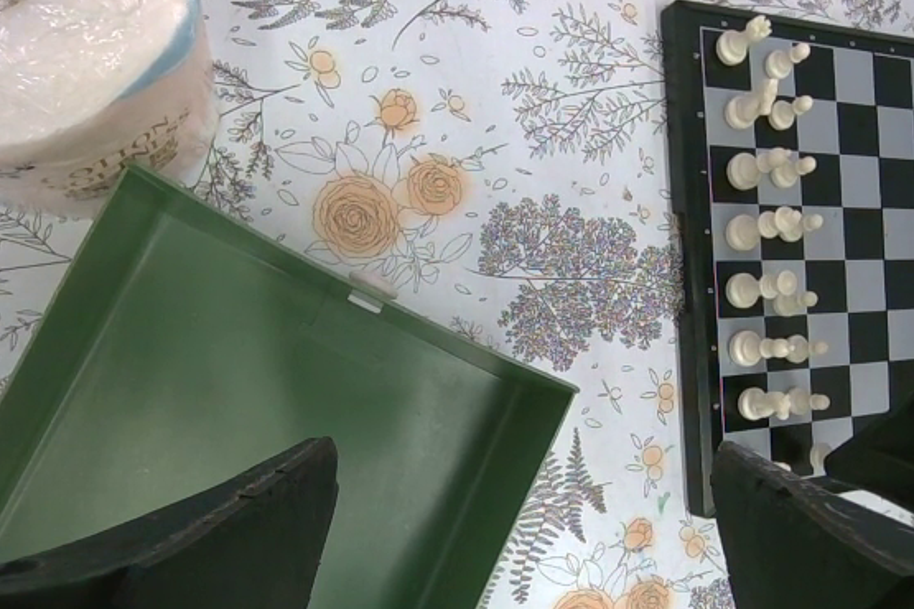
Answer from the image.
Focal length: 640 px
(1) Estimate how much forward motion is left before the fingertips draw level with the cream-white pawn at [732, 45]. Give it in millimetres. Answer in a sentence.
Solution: Moving straight along its axis, the tool tip reaches the level of the cream-white pawn at [732, 45] after 277mm.
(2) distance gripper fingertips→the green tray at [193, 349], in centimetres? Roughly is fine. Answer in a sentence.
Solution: Distance from the claw tips to the green tray at [193, 349] is estimated at 19cm.
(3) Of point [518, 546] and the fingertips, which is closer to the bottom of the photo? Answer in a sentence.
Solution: Point [518, 546] is closer to the bottom edge than the fingertips.
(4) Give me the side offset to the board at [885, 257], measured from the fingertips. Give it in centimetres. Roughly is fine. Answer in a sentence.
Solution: The left-right offset of the board at [885, 257] with respect to the end effector is 22cm to the right.
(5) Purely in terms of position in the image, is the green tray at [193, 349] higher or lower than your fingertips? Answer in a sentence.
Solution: In the image, the green tray at [193, 349] appears higher than the fingertips.
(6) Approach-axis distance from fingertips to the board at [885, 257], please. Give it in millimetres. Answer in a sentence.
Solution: The remaining forward travel before the fingers are even with the board at [885, 257] is 229mm.
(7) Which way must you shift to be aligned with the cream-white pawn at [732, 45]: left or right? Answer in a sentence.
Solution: Measured against the claw, the cream-white pawn at [732, 45] lies right.
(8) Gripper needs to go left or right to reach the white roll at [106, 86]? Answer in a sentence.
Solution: To bring the tool in line with the white roll at [106, 86], nudge it left.
